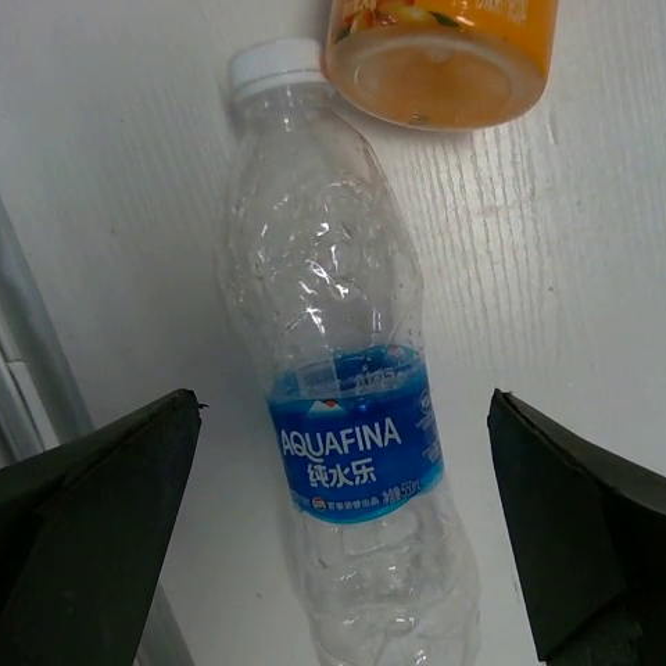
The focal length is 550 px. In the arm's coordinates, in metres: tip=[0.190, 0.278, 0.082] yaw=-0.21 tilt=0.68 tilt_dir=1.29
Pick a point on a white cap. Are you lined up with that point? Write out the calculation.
White cap: pixel (276, 63)
Going straight down, the gripper lands at: (340, 373)
Error right in the picture ≈ -0.021 m
Error up in the picture ≈ 0.097 m
Picture right, in the arm's axes = (cos(yaw), sin(yaw)) = (cos(-0.21), sin(-0.21)) = (0.978, -0.208)
Picture up, in the arm's axes = (-sin(yaw), cos(yaw)) = (0.208, 0.978)
Move = error right × picture right + error up × picture up = -0.021 × (0.978, -0.208) + 0.097 × (0.208, 0.978) = (0.000, 0.099) m
Goal = tip + move = (0.190, 0.278) + (0.000, 0.099) = (0.190, 0.377) m
Length of the move = √(0.000² + 0.099²) = 0.099 m
Lined up (within 0.02 m)? 0.099 ≥ 0.02, so no
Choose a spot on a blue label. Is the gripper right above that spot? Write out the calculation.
Blue label: pixel (362, 451)
Going straight down, the gripper lands at: (340, 373)
Error right in the picture ≈ 0.006 m
Error up in the picture ≈ -0.024 m
Picture right, in the arm's axes = (cos(yaw), sin(yaw)) = (cos(-0.21), sin(-0.21)) = (0.978, -0.208)
Picture up, in the arm's axes = (-sin(yaw), cos(yaw)) = (0.208, 0.978)
Move = error right × picture right + error up × picture up = 0.006 × (0.978, -0.208) + (-0.024) × (0.208, 0.978) = (0.001, -0.025) m
Goal = tip + move = (0.190, 0.278) + (0.001, -0.025) = (0.191, 0.253) m
Length of the move = √(0.001² + (-0.025)²) = 0.025 m
Lined up (within 0.02 m)? 0.025 ≥ 0.02, so no
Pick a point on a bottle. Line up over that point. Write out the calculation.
Bottle: pixel (319, 271)
Going straight down, the gripper lands at: (340, 373)
Error right in the picture ≈ -0.008 m
Error up in the picture ≈ 0.029 m
Picture right, in the arm's axes = (cos(yaw), sin(yaw)) = (cos(-0.21), sin(-0.21)) = (0.978, -0.208)
Picture up, in the arm's axes = (-sin(yaw), cos(yaw)) = (0.208, 0.978)
Move = error right × picture right + error up × picture up = -0.008 × (0.978, -0.208) + 0.029 × (0.208, 0.978) = (-0.002, 0.030) m
Goal = tip + move = (0.190, 0.278) + (-0.002, 0.030) = (0.188, 0.308) m
Length of the move = √((-0.002)² + 0.030²) = 0.030 m
Lined up before moving (within 0.02 m)? 0.030 ≥ 0.02, so no
